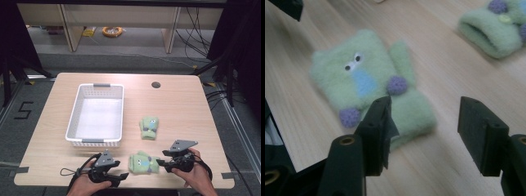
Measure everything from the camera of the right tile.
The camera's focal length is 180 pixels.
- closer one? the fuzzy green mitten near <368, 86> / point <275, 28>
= fuzzy green mitten near <368, 86>
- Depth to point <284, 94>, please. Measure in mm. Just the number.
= 174
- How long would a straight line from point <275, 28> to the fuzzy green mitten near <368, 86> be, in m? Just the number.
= 0.164
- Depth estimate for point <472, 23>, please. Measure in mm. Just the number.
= 164
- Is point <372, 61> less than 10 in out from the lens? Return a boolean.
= True
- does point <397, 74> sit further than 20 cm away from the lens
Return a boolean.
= False
